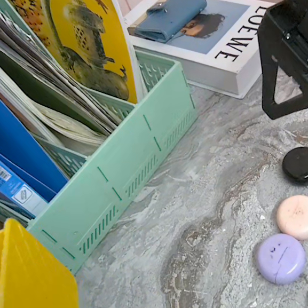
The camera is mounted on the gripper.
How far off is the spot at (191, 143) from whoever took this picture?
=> about 19.6 in
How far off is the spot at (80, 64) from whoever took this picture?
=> about 21.6 in
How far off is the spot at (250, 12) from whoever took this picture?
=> about 22.5 in
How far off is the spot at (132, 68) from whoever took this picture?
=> about 19.0 in
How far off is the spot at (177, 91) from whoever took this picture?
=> about 18.7 in
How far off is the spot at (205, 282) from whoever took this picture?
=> about 14.5 in
